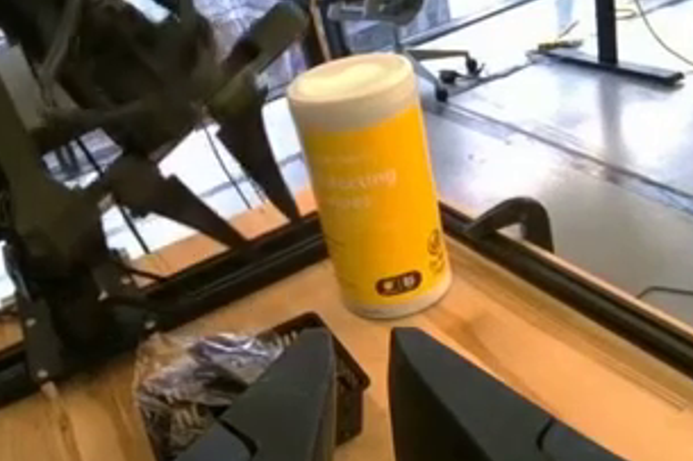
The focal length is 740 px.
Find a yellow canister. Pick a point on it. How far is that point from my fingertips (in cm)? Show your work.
Where the fingertips would meet: pixel (373, 352), depth ~ 10.9 cm
Yellow canister: pixel (355, 98), depth ~ 56.7 cm
Ahead = object depth - fingertip depth = 56.7 - 10.9 = 45.8 cm
Right of the fingertips ~ 3.1 cm
Down from the fingertips ~ -11.7 cm
Straight-line distance = sqrt(ahead**2 + right**2 + down**2) = sqrt(45.8**2 + 3.1**2 + (-11.7)**2) = 47.4 cm
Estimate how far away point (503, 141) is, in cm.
293.9
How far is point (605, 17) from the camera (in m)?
3.18
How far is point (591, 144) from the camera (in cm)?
272.1
